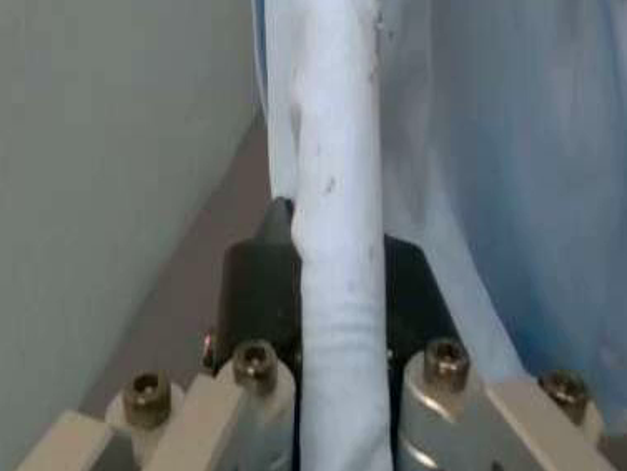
The surface at (x=137, y=258) is less than 0.48 m from camera, true?
Options: Yes | No
No
Between the surface at (x=232, y=39) and the surface at (x=37, y=175), which is at greater depth?
Options: the surface at (x=37, y=175) | the surface at (x=232, y=39)
the surface at (x=232, y=39)
From the camera's point of view, is the surface at (x=188, y=228) or the surface at (x=72, y=287) farther away?
Options: the surface at (x=72, y=287) | the surface at (x=188, y=228)
the surface at (x=188, y=228)
What depth would a depth sensor at the camera report for the surface at (x=65, y=220)?
Options: 0.143 m | 0.396 m | 0.238 m | 0.660 m
0.660 m
What distance separates the surface at (x=83, y=290) from the camera?
Options: 1.402 m | 0.682 m
0.682 m
What's the distance between the surface at (x=137, y=258) and the surface at (x=72, y=287)?
Options: 0.339 m | 0.151 m | 0.101 m | 0.226 m
0.101 m
